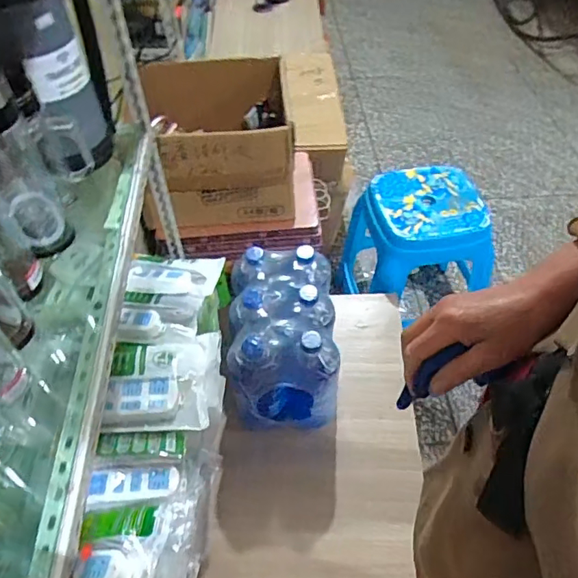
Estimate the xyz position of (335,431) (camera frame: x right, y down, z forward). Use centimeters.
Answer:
(9.8, 29.6, 106.7)

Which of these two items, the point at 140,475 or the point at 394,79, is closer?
the point at 140,475

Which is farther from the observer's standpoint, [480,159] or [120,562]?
[480,159]

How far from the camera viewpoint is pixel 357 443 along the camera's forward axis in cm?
105.5

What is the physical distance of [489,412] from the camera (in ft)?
1.324

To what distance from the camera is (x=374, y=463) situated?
3.381 ft

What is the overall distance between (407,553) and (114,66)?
944mm

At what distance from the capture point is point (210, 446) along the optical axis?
0.858 metres

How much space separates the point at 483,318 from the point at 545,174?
6.922 feet

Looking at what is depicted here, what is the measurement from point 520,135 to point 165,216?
1969 mm

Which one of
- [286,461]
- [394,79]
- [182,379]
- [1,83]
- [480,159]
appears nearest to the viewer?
[1,83]

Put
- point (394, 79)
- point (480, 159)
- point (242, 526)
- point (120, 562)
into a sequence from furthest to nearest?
point (394, 79) > point (480, 159) > point (242, 526) > point (120, 562)

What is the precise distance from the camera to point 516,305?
410mm

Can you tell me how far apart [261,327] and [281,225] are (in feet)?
1.188

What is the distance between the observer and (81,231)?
38.00 inches

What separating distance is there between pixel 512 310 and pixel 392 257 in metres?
0.850

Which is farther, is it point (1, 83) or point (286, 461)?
point (286, 461)

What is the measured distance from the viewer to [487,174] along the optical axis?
6.935 ft

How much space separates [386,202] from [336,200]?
0.366m

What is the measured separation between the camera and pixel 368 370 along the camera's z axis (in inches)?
45.90

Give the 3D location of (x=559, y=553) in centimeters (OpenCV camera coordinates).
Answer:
(13.5, 13.2, 25.5)

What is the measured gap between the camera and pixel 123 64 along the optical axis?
0.768 meters

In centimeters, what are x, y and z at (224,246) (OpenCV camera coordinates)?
(-15.8, -10.3, 124.9)
